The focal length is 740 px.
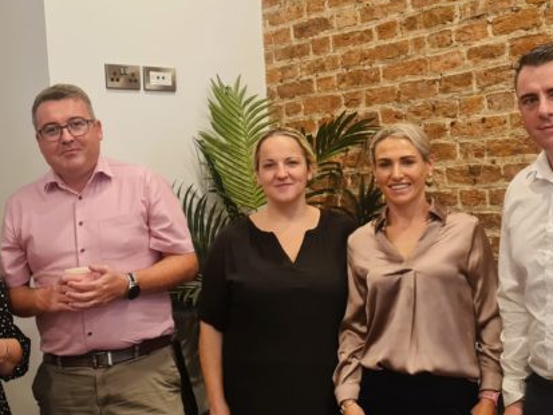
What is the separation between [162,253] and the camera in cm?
239

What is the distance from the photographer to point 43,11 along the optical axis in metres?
2.81

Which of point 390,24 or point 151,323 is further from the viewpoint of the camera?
point 390,24

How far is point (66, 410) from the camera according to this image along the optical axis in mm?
2251

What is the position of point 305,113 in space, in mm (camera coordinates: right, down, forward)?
(141, -453, 3554)

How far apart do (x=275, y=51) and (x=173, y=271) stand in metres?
1.71

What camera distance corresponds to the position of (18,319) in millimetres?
3080

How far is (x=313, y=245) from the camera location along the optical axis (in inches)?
84.2

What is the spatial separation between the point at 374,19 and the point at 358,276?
1506mm

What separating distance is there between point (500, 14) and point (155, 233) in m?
1.52

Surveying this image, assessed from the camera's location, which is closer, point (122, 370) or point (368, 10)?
point (122, 370)

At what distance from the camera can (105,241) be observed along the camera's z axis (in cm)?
228

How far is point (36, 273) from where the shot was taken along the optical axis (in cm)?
232

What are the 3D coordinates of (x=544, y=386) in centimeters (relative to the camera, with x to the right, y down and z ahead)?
(66, 44, 182)

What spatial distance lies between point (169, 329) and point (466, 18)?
1633 millimetres

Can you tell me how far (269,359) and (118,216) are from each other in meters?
0.66

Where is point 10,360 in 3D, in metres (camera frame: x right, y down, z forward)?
(-0.76, 0.43, 2.08)

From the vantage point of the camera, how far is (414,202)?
82.7 inches

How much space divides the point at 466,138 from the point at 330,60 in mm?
810

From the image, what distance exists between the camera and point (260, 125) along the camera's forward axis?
3.49 meters

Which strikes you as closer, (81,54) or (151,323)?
(151,323)
